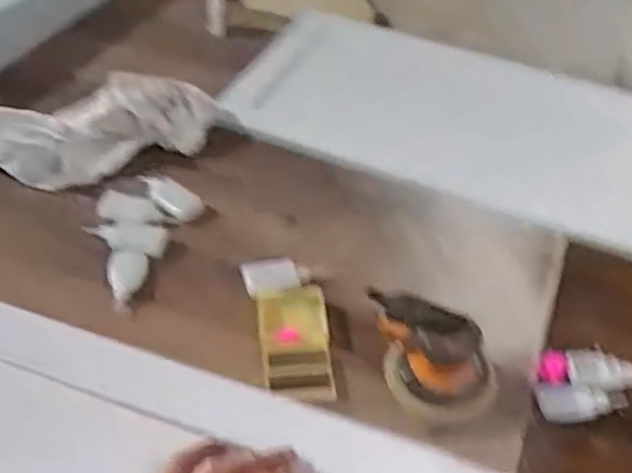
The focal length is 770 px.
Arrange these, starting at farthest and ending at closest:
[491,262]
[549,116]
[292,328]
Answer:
[549,116] > [491,262] > [292,328]

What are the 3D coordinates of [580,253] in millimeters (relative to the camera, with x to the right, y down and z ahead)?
(347, 22, 1003)

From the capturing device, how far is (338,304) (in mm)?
879

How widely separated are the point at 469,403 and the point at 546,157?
667mm

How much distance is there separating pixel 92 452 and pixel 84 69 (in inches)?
26.34

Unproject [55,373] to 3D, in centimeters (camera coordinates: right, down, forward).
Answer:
(-19.9, 10.5, 58.5)

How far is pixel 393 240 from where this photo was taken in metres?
0.960

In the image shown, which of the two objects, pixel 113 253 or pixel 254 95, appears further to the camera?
pixel 254 95

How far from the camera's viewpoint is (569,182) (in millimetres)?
1342

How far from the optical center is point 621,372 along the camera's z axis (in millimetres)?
850

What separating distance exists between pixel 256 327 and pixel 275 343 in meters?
0.026

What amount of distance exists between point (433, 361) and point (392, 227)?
228 millimetres

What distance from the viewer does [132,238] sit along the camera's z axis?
0.903 m

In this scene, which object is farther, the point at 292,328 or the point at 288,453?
the point at 292,328

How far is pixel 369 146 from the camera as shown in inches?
53.45

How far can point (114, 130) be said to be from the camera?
0.992m

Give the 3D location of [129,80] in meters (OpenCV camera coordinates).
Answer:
(-0.249, -0.209, 1.023)

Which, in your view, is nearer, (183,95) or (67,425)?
(67,425)

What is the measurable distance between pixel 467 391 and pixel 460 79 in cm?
62.4

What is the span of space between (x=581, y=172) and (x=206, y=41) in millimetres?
677

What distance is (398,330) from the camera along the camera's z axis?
776 millimetres

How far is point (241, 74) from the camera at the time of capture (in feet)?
4.116

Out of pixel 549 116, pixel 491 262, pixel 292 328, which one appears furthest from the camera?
pixel 549 116
